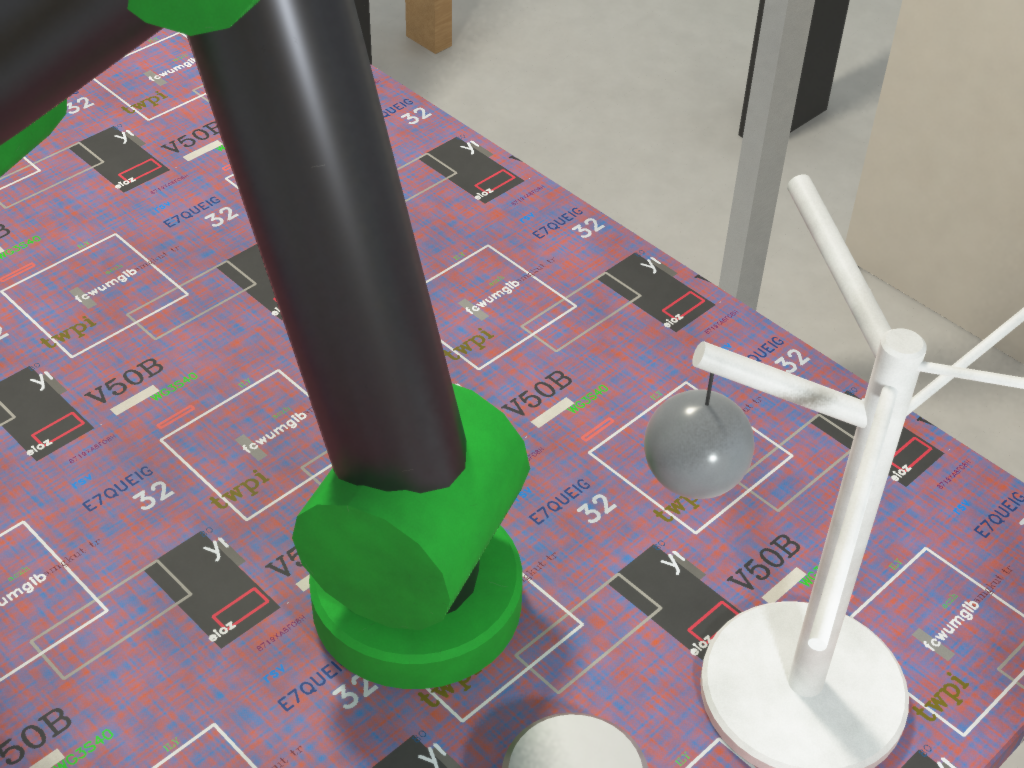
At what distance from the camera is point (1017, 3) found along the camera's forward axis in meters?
2.145

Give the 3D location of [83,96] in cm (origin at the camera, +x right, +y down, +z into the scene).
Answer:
(-39.1, -26.2, 136.8)

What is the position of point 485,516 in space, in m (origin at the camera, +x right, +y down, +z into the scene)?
(-0.016, 0.078, 0.877)

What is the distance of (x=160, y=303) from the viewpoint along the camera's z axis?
1.173 metres

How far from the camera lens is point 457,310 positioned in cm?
117.6

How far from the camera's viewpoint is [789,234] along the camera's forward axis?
269.4 cm

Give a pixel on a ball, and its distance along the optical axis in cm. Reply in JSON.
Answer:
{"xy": [699, 444], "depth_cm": 74.7}

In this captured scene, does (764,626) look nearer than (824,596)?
No

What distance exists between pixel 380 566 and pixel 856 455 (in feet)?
0.908

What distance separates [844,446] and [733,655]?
218mm

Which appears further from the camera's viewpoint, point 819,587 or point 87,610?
point 87,610

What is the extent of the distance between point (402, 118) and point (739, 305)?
0.372 meters

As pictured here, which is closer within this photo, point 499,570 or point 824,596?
point 824,596

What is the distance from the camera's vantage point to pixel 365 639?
0.912m

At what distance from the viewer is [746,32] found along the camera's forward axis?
10.392ft

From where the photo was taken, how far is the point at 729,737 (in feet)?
2.945

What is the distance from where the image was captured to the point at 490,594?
3.078 ft

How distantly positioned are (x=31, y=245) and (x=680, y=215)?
1671 millimetres
